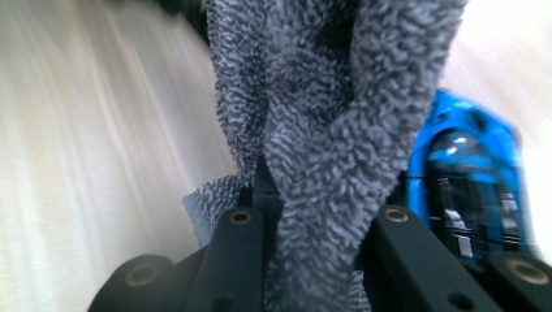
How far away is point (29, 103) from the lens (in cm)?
15.9

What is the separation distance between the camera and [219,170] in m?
0.155

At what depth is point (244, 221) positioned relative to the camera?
0.070 m

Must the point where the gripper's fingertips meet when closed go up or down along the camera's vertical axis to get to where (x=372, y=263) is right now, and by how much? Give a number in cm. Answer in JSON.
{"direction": "down", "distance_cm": 2.0}

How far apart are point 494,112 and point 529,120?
24mm

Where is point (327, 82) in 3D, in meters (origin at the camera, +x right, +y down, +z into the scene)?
(0.014, -0.019, 0.074)

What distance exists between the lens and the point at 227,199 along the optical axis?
97mm

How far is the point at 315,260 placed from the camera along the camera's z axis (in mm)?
70

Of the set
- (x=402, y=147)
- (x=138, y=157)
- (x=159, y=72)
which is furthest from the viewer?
(x=159, y=72)

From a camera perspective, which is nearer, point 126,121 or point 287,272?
point 287,272

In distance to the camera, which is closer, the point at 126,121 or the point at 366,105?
the point at 366,105

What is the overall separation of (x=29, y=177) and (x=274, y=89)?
0.476 ft

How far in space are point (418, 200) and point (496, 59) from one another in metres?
0.152

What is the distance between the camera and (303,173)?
2.93 inches

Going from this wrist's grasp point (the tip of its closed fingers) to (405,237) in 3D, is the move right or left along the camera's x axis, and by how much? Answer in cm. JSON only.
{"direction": "right", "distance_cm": 2.1}

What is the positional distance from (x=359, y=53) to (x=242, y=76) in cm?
3.9

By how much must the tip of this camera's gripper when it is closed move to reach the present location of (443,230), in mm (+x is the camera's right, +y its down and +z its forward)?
(65, 26, 11)

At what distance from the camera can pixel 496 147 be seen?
0.144 m

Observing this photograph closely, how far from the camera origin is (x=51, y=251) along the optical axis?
0.134 meters

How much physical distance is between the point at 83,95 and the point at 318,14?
15.5cm

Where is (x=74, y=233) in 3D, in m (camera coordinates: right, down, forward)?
(-0.098, 0.038, 0.138)

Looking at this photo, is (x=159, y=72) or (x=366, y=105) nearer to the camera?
(x=366, y=105)

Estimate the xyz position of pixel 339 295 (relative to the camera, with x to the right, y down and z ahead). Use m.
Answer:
(0.016, 0.035, 0.071)

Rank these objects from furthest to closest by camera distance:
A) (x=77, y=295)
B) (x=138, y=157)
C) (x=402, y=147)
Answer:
(x=138, y=157) → (x=77, y=295) → (x=402, y=147)

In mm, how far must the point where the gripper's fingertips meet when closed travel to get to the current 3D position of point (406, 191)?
56

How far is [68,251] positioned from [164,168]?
0.059 meters

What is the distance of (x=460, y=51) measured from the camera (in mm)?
204
